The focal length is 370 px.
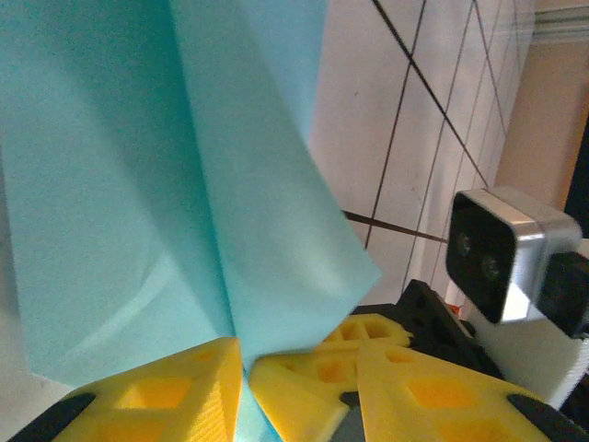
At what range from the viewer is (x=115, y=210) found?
0.09 m

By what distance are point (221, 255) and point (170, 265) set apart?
0.02 meters

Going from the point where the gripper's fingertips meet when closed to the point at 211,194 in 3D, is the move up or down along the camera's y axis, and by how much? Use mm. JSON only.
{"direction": "up", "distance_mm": 43}

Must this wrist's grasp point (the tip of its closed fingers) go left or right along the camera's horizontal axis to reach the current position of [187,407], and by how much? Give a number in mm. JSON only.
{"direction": "left", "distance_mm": 19}

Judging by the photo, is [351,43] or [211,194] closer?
[211,194]

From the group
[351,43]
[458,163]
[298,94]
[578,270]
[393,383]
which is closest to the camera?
[393,383]

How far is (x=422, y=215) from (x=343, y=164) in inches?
6.18

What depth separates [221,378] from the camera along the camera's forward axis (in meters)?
0.07

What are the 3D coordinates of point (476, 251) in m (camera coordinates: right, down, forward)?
(0.070, 0.011, 0.139)

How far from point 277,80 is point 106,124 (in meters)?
0.06

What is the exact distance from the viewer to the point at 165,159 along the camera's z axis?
98 millimetres

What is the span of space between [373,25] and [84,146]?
0.15m

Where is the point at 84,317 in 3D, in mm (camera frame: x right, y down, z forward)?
(-51, 23, 88)

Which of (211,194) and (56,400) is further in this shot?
(211,194)

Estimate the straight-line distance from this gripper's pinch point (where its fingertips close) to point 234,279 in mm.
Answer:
42

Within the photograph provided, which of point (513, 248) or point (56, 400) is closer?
point (56, 400)

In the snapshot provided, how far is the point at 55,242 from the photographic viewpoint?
7.9cm

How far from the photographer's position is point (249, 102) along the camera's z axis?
11.6 cm

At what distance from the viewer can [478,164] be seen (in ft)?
1.53

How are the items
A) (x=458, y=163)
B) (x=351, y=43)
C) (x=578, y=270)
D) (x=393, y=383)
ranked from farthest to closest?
1. (x=458, y=163)
2. (x=351, y=43)
3. (x=578, y=270)
4. (x=393, y=383)

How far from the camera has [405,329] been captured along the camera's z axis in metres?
0.16

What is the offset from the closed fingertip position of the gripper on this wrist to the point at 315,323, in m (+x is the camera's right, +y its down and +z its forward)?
(0.007, 0.004, 0.044)

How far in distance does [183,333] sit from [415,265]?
0.830 ft

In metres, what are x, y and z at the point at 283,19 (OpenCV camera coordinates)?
(-0.003, -0.069, 0.122)

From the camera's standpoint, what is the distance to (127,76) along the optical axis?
8.4 cm

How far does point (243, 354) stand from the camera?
0.456ft

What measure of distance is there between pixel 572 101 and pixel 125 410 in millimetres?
811
